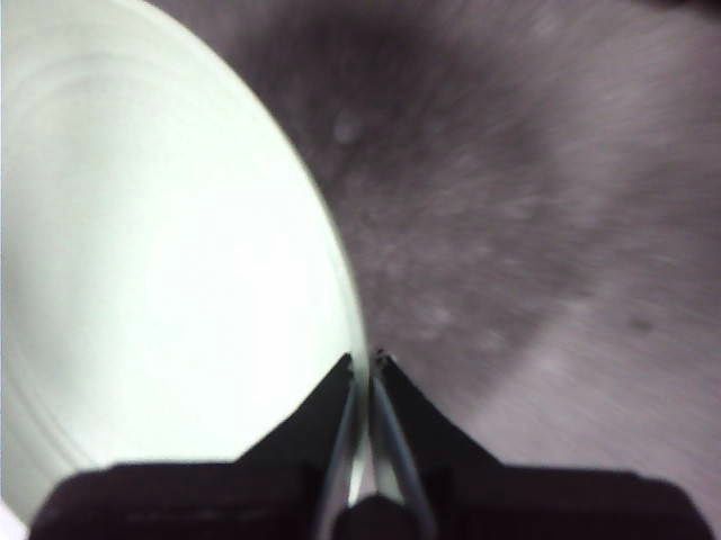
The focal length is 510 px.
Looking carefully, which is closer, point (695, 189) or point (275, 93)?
point (695, 189)

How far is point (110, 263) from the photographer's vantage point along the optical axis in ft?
0.58

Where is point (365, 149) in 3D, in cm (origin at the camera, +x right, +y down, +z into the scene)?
(-0.2, -5.3, 22.3)

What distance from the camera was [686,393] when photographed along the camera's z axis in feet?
0.62

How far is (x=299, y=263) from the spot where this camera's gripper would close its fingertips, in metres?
0.04

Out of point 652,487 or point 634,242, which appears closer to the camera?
point 652,487

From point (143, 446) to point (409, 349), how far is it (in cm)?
11.0

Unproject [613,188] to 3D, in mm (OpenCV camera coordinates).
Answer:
(92, -30, 192)

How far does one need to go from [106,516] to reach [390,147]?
18.7cm

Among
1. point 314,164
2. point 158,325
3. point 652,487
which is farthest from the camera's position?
point 314,164

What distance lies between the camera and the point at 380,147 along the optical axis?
0.22 meters

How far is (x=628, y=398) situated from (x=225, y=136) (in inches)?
6.77

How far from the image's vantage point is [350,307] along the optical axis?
0.13 m

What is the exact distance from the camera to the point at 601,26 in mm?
189

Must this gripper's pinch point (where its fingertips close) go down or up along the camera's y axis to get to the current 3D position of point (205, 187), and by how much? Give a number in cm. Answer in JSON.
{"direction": "up", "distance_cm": 5.0}

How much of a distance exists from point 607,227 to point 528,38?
7.9 cm

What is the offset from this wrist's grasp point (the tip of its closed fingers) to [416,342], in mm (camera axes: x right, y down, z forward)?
(21, 7, 88)

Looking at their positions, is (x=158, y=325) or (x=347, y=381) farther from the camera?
(x=158, y=325)

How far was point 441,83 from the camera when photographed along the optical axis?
0.690ft

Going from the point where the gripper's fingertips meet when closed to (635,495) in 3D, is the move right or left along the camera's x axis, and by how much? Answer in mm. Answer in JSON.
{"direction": "right", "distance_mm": 29}

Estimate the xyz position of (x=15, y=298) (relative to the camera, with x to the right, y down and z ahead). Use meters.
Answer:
(-0.135, 0.012, 0.194)

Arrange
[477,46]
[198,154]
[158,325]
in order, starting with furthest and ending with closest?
[477,46]
[158,325]
[198,154]

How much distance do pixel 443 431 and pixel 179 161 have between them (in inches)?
4.43

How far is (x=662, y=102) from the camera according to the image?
18.4cm

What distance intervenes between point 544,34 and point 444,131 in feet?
0.17

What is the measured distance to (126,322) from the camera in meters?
0.18

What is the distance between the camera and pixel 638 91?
0.613 feet
